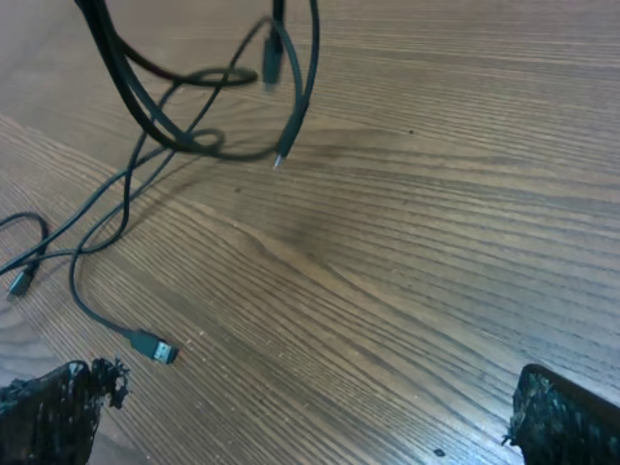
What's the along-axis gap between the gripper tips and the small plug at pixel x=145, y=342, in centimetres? Around 16.9 cm forward.
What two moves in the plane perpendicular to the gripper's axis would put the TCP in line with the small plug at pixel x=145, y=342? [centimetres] Go 12.3 cm to the left and 12.9 cm down.
